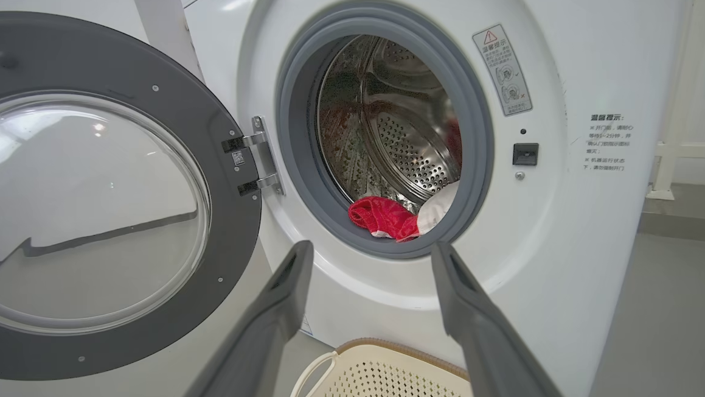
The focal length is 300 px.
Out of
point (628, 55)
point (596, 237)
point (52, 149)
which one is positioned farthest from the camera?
point (52, 149)

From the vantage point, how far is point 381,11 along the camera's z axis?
0.299 m

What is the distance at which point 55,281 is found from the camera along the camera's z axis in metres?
0.356

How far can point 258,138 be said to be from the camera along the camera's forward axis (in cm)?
48.6

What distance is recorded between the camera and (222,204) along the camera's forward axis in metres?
0.459

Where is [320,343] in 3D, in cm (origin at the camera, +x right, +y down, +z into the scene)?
(-7.3, 33.7, 68.3)

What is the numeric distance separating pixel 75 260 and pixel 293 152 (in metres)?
0.317

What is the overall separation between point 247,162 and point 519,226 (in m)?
0.399

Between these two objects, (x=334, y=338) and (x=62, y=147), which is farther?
(x=334, y=338)

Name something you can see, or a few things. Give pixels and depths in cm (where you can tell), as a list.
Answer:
- grey rubber ring (478, 135)
- steel drum (399, 140): 70.9 cm

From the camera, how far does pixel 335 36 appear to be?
13.52 inches

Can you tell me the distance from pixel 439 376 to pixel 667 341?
1.541 ft

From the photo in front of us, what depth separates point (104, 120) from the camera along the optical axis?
355 millimetres

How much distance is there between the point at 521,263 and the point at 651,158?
0.149 metres

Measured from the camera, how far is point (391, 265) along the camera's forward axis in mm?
447

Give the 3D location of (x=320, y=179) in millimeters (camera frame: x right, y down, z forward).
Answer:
(-56, -33, 521)

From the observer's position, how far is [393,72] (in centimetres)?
63.0

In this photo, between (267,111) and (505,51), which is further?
(267,111)
